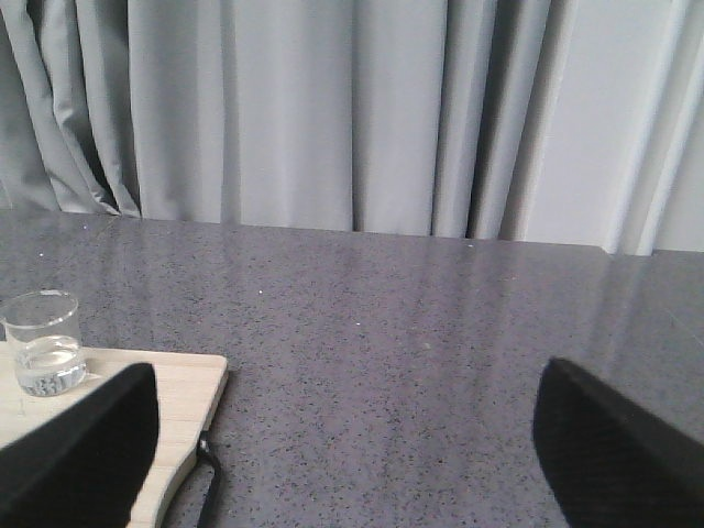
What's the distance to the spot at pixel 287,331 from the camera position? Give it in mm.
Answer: 517 mm
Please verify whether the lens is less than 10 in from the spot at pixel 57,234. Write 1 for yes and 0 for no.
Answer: 0
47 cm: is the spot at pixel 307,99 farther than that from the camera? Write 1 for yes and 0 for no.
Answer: 1
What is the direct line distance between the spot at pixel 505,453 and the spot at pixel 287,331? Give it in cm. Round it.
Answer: 23 cm
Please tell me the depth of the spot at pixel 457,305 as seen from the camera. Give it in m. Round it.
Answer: 0.59 m
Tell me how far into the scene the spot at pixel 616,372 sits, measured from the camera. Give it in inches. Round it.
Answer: 20 in
